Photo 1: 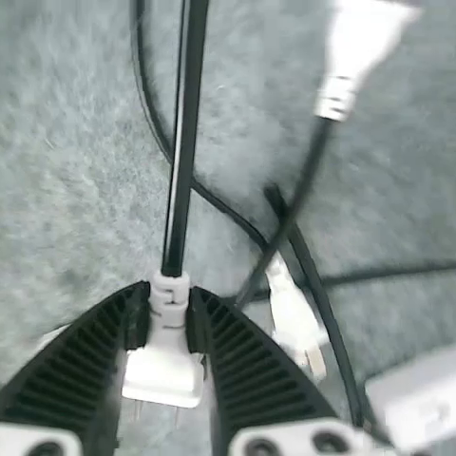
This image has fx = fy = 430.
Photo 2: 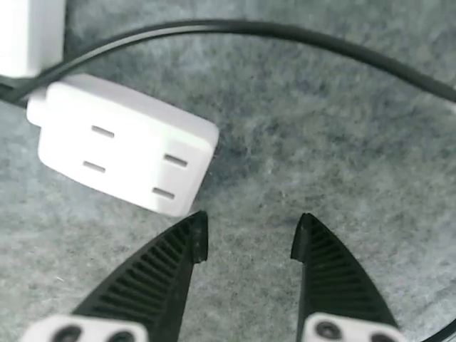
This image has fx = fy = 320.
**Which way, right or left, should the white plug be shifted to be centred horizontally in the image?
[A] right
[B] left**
[A] right

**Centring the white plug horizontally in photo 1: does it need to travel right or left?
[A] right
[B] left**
[B] left

